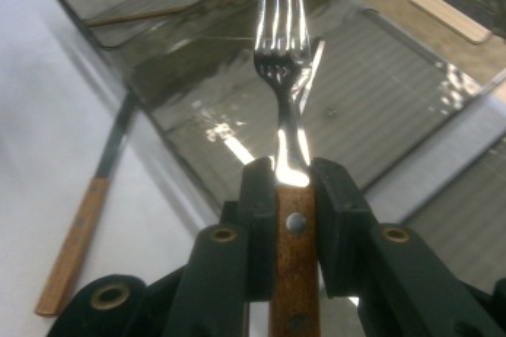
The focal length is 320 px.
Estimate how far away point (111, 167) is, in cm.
25.8
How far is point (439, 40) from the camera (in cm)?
29.4
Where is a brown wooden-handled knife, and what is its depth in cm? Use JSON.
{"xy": [56, 293], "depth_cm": 20.6}
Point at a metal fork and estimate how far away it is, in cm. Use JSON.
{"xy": [282, 51], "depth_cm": 10.8}
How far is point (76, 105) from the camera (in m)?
0.29
